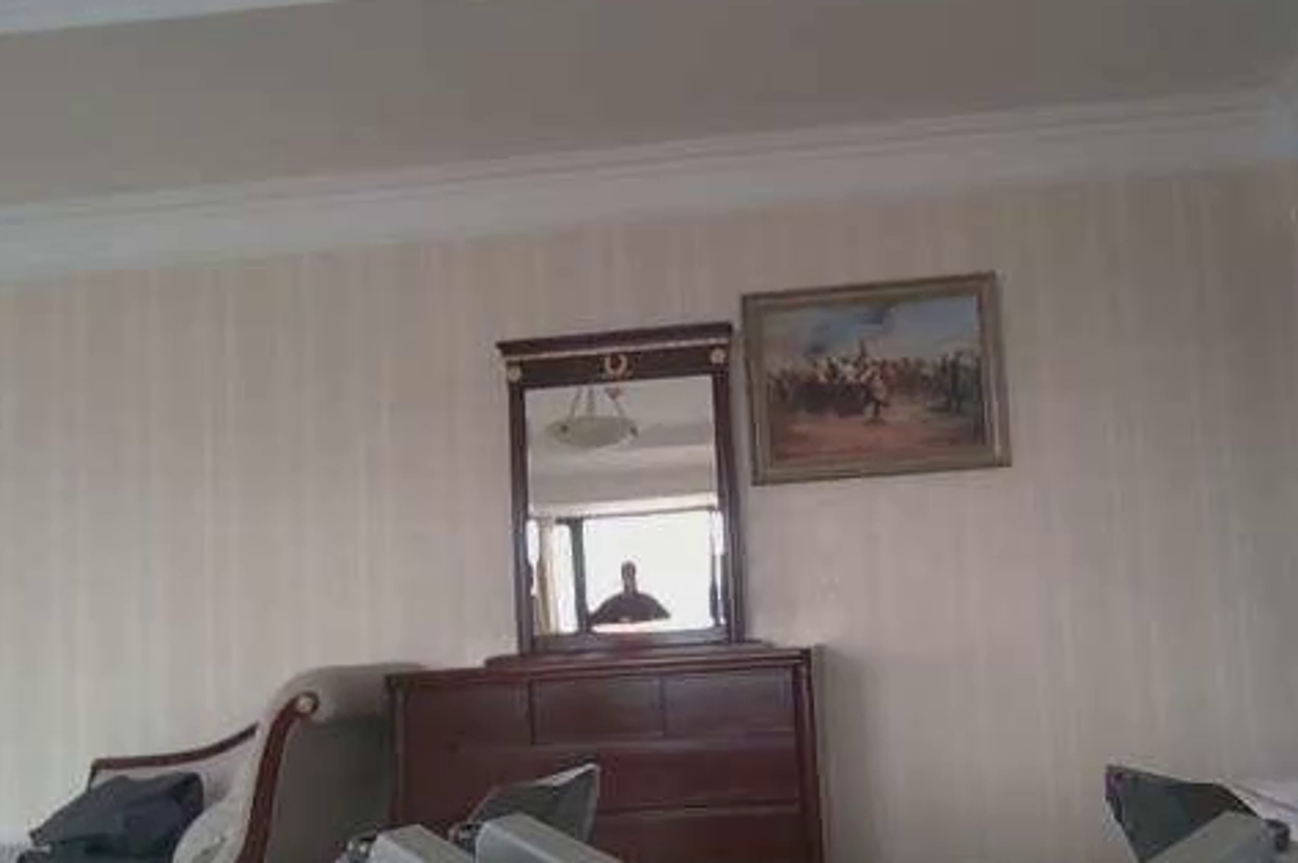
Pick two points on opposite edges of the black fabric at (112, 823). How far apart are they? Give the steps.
Real size: about 43.9 cm
Opposite edges: (31, 833), (197, 814)
Size in pixels = sqrt((197 - 31)^2 + (833 - 814)^2) = 167 px
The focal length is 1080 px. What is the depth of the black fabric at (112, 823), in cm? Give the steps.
Distance = focal length * real size / size in pixels = 1080 * 43.9 / 167 = 283.9 cm
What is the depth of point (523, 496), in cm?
338.0
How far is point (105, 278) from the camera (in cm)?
358.0
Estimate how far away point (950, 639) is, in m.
3.301
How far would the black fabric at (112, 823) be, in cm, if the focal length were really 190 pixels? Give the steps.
Distance = focal length * real size / size in pixels = 190 * 43.9 / 167 = 49.9 cm
